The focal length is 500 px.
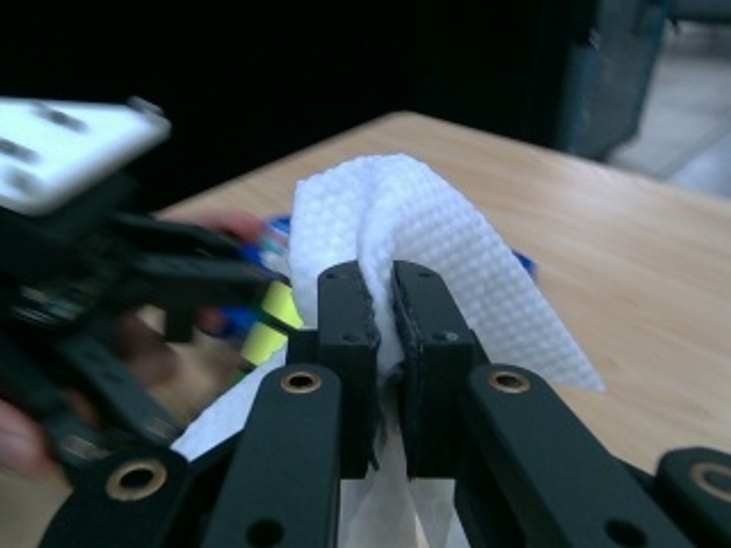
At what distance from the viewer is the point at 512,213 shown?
1.499ft

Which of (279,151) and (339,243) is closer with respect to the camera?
(339,243)

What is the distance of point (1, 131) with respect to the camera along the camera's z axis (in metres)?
0.127

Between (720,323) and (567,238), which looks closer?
(720,323)

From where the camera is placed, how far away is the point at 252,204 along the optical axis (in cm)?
50.8

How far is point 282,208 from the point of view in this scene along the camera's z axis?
49.7 centimetres

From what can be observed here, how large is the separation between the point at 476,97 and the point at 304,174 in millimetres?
1048

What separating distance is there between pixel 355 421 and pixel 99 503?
0.127ft

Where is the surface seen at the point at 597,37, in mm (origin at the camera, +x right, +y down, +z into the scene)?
(681, -698, 1502)

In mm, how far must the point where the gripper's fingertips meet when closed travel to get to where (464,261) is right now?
32

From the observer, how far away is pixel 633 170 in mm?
1870

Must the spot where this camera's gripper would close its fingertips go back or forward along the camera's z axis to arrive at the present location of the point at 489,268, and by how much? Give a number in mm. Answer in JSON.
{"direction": "forward", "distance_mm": 20}

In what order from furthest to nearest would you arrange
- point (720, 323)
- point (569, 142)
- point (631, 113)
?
point (631, 113) > point (569, 142) > point (720, 323)

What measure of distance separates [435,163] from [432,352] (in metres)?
0.499

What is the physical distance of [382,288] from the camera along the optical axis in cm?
10.5

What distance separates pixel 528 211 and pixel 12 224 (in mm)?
414

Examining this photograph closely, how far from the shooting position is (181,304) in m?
0.200

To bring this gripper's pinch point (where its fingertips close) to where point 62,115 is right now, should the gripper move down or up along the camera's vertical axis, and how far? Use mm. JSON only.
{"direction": "up", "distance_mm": 56}

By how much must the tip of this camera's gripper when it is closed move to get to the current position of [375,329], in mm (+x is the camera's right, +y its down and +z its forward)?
(0, 1, -31)

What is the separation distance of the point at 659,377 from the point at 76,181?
0.316 metres

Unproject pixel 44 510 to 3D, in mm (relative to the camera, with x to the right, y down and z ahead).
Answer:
(-173, 127, 254)

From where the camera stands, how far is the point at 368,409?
78 mm

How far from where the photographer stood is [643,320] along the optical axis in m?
0.339

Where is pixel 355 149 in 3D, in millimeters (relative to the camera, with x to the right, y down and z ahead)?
(-13, -150, 599)

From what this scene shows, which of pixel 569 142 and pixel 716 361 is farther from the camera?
pixel 569 142

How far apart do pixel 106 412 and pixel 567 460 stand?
0.140 m

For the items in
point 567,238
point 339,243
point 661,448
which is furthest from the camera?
point 567,238
